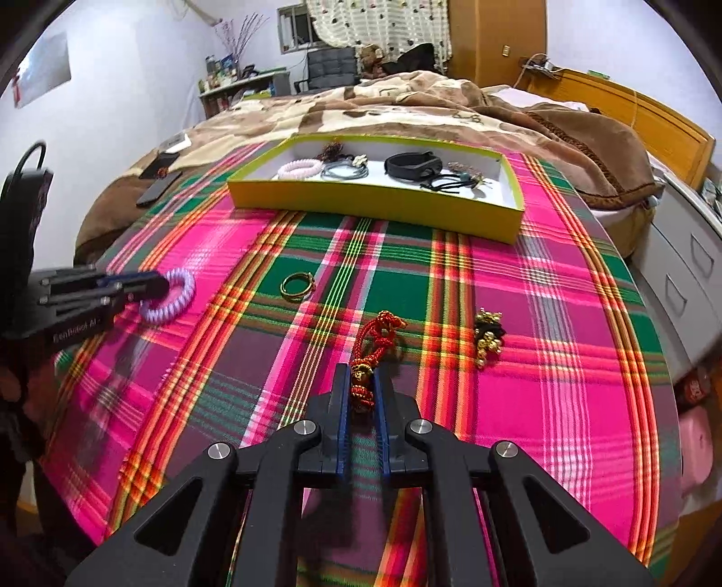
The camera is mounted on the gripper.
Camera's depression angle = 47°
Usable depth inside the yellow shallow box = 1.2 in
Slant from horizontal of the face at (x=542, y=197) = 0°
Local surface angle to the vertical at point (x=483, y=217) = 0°
